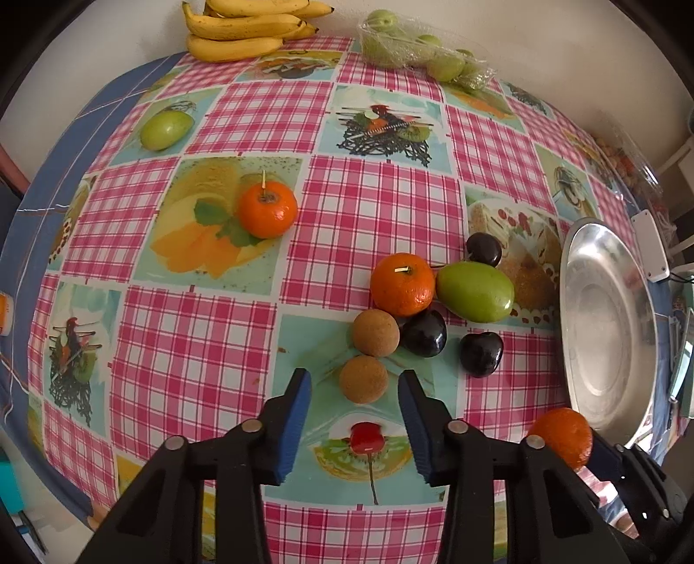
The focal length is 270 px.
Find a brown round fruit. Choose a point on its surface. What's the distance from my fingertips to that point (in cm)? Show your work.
Where the fingertips would meet: at (351, 375), depth ≈ 13.1 cm
Brown round fruit: at (363, 380), depth ≈ 12.8 cm
Ahead = object depth - fingertip depth = 12.8 - 13.1 = -0.3 cm
Right of the fingertips ≈ 0.6 cm
Down from the fingertips ≈ 0.2 cm
Total distance = √(ahead² + right² + down²) = √((-0.3)² + 0.6² + 0.2²) = 0.7 cm
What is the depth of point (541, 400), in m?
0.155
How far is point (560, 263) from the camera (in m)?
0.149
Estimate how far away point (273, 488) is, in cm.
12.4
